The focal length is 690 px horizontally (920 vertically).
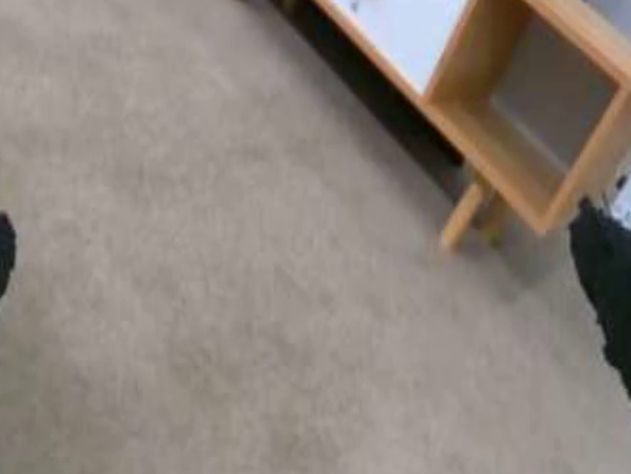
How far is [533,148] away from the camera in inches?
60.32

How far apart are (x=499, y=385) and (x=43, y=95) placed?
81.9 cm

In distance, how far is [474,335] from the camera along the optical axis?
48.88 inches

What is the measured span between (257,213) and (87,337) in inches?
15.94

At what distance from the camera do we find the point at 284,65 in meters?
1.583

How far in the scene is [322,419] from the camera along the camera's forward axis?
0.906m

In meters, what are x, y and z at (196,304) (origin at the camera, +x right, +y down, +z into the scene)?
(-0.162, 0.068, 0.917)

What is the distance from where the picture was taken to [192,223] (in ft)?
3.373

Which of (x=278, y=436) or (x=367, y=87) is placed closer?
(x=278, y=436)

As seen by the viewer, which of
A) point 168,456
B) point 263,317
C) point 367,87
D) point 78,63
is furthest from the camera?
point 367,87

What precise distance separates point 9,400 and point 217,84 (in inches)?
30.49

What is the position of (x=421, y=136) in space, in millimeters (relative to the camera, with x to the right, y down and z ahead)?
(251, -182, 1712)

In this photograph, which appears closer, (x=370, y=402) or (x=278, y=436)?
(x=278, y=436)

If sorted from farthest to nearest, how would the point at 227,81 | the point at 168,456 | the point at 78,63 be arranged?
the point at 227,81 > the point at 78,63 > the point at 168,456

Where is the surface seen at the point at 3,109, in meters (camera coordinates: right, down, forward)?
(-0.457, -0.140, 0.965)

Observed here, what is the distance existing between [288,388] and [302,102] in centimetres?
69.3

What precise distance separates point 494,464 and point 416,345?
18.0 cm

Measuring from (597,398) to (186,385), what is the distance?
848mm

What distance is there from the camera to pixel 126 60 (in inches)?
48.65

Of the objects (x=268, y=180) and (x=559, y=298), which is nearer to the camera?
(x=268, y=180)

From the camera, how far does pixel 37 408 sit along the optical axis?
0.691 metres

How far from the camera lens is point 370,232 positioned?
1286 mm

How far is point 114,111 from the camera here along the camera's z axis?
3.657 feet
